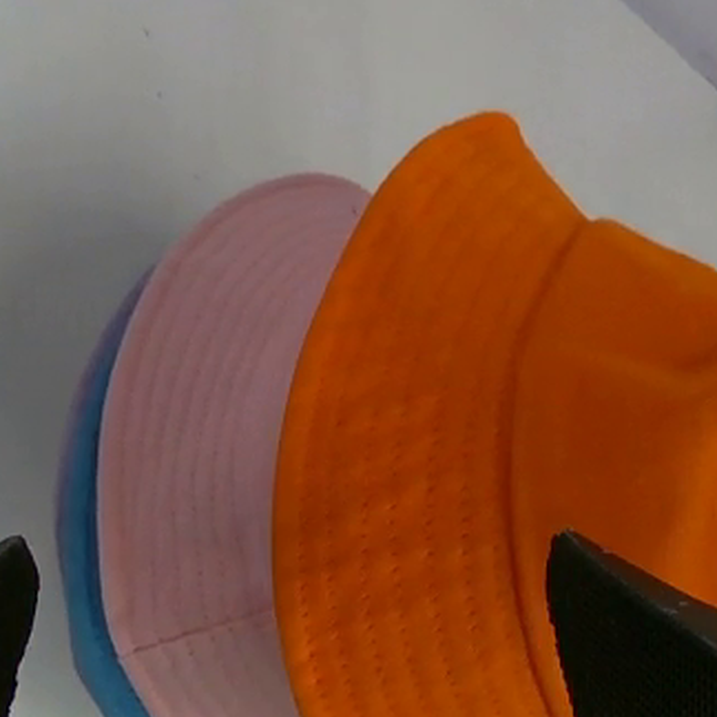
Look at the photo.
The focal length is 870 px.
- Which way, right or left in the image, would the orange hat near (518, 375) be shoved if the pink hat near (204, 372) were pushed straight into it?
= right
- Camera's-eye view: which sideways move, left or right, would risk hitting the orange hat near (518, 375)?
= right
